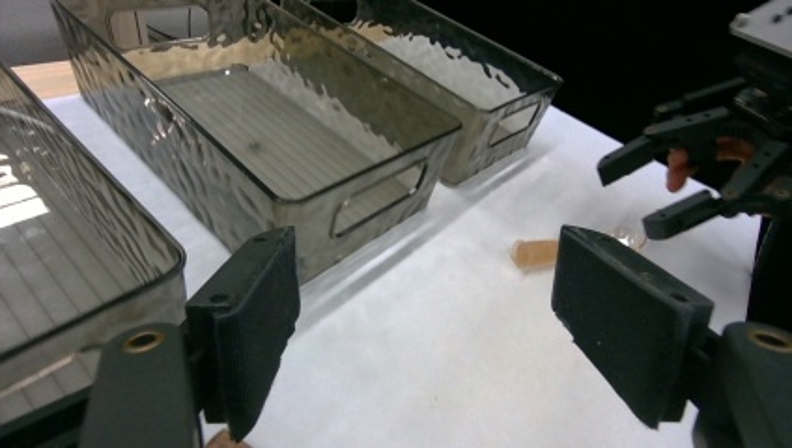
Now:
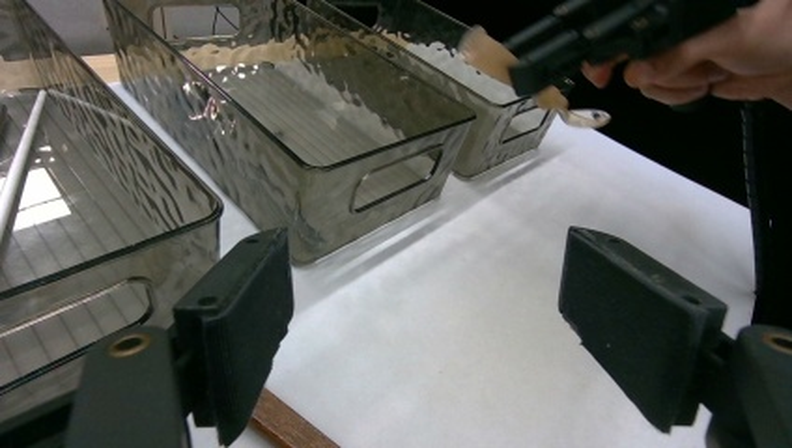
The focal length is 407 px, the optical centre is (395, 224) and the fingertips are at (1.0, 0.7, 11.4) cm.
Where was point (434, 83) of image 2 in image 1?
[416, 88]
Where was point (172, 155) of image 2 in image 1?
[128, 196]
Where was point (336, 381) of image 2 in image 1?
[321, 425]
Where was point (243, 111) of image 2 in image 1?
[209, 134]
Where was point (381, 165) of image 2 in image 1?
[362, 187]
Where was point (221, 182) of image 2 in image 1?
[192, 205]
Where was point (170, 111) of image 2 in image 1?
[134, 128]
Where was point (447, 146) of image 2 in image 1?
[432, 159]
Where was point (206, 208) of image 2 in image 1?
[168, 256]
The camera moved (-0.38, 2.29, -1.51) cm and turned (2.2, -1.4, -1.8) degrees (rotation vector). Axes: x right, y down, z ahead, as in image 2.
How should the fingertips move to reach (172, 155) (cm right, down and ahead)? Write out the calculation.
Same point in image 1: (128, 196)
Lens distortion: small
Without the rotation = (128, 196) rotated by (-2.2, 1.4, 1.8) degrees = (143, 204)
Disparity in y = 204 - 155 = 49 px
Pixels from centre = 204 - 224 = -20 px
Depth = (focal length * move down - pixels from centre * move ahead) / disparity = (407 * 2.29 - (-20) * (-1.51)) / 49 = (932.03 - 30.2) / 49 = 901.83 / 49 = 18.4 cm
Right of the camera = (x - centre x) * depth / focal length = (172 - 395) * 18.4 / 407 = -10.1 cm
Down from the camera = (y - centre y) * depth / focal length = (155 - 224) * 18.4 / 407 = -3.1 cm
From the fingertips = (right, down, depth) - fingertips = (-10.1, -3.1, 18.4) - (1.0, 0.7, 11.4) = (-11.1, -3.8, 7.0) cm
Between the fingers? no
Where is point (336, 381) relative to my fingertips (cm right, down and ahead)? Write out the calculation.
Same point in image 1: (321, 425)
Lens distortion: small
Without the rotation = (321, 425) rotated by (-2.2, 1.4, 1.8) degrees = (323, 442)
Disparity in y = 442 - 381 = 61 px
Pixels from centre = 442 - 224 = 218 px
Depth = (focal length * move down - pixels from centre * move ahead) / disparity = (407 * 2.29 - 218 * (-1.51)) / 61 = (932.03 - (-329.18)) / 61 = 1261.21 / 61 = 20.7 cm
Right of the camera = (x - centre x) * depth / focal length = (336 - 395) * 20.7 / 407 = -3.0 cm
Down from the camera = (y - centre y) * depth / focal length = (381 - 224) * 20.7 / 407 = 8.0 cm
From the fingertips = (right, down, depth) - fingertips = (-3.0, 8.0, 20.7) - (1.0, 0.7, 11.4) = (-4.0, 7.3, 9.3) cm
Between the fingers? no
